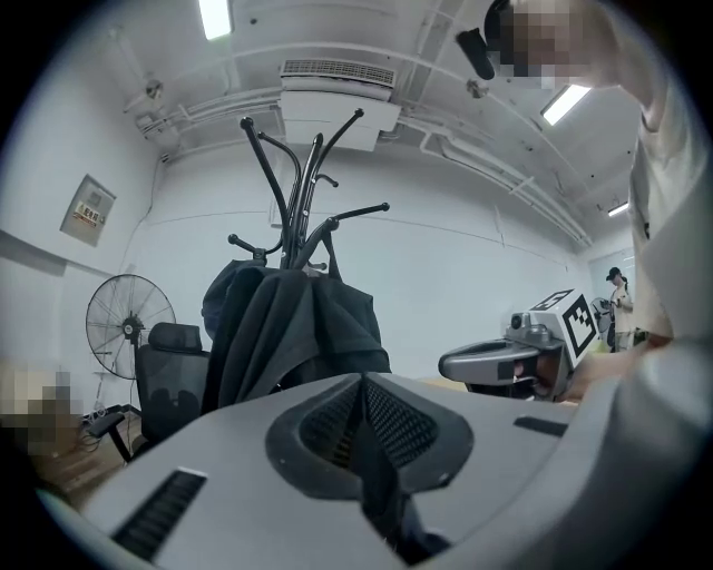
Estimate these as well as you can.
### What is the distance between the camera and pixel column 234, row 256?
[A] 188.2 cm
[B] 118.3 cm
[B]

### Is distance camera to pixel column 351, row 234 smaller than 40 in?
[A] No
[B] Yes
[A]

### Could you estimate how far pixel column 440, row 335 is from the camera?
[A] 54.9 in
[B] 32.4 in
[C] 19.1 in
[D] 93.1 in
[A]

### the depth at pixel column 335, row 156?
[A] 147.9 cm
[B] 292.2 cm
[A]

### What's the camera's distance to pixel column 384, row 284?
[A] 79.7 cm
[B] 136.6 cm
[B]

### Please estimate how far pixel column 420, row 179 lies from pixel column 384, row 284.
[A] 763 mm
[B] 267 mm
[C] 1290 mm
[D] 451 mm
[C]

